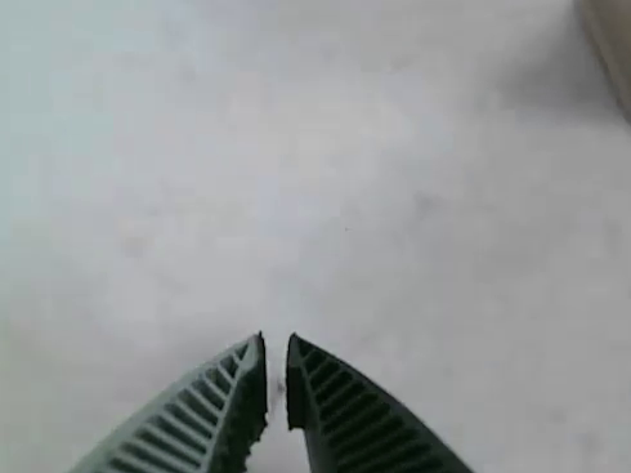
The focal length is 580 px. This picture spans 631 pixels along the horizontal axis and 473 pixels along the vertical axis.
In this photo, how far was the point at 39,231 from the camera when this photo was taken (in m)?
0.198

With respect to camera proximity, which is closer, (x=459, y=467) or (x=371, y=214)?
(x=459, y=467)

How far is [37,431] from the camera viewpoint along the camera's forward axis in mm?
170

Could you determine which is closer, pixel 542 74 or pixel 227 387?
pixel 227 387

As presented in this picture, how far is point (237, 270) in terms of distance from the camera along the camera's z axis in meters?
0.177

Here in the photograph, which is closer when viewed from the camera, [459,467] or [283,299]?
[459,467]

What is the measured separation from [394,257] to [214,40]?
4.32 inches

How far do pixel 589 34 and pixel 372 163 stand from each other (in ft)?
0.257

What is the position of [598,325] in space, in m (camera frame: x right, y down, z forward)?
(0.072, 0.023, 0.152)

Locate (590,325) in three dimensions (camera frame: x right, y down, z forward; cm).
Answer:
(7.0, 2.3, 15.2)

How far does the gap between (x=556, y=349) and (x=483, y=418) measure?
0.085ft

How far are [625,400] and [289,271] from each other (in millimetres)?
93

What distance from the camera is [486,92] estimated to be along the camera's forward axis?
184mm

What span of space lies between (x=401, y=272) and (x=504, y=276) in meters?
0.028

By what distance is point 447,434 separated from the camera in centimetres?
14.8

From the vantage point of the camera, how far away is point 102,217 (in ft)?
0.640

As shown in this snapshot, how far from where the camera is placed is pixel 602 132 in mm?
172

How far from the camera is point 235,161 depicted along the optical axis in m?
0.193

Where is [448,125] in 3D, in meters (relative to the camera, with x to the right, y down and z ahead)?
(0.041, -0.034, 0.182)

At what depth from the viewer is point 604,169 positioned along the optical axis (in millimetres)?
168
